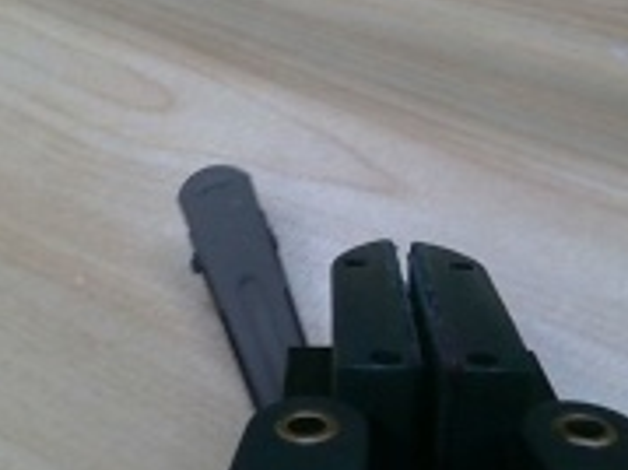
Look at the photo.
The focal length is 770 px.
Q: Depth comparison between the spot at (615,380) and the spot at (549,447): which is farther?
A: the spot at (615,380)
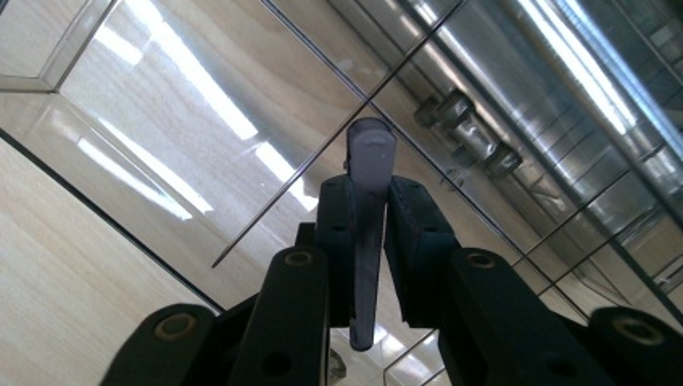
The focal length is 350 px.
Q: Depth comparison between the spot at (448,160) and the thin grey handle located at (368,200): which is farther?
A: the spot at (448,160)
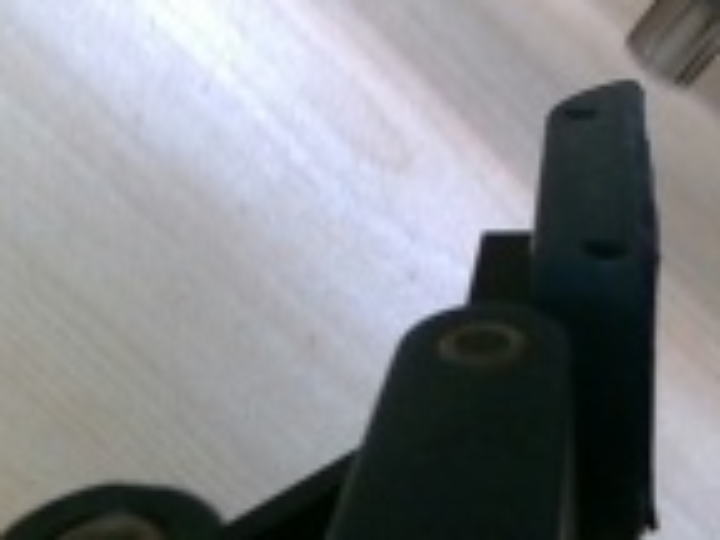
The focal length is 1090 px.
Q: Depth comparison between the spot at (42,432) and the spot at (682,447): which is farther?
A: the spot at (42,432)
